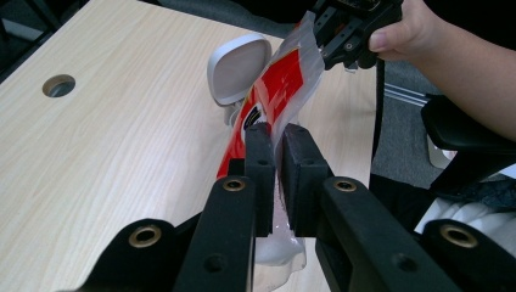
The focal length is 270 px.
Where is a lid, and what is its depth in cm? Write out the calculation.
Location: (239, 60)
Endpoints: (213, 97), (256, 34)
Apparent size = sqrt((256 - 213)^2 + (97 - 34)^2) = 76 px
Actual size: about 7.9 cm
Depth = focal length * actual size / apparent size = 270 * 7.9 / 76 = 28.1 cm
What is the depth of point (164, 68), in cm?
46.4
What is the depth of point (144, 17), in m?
0.524
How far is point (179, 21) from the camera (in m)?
0.527
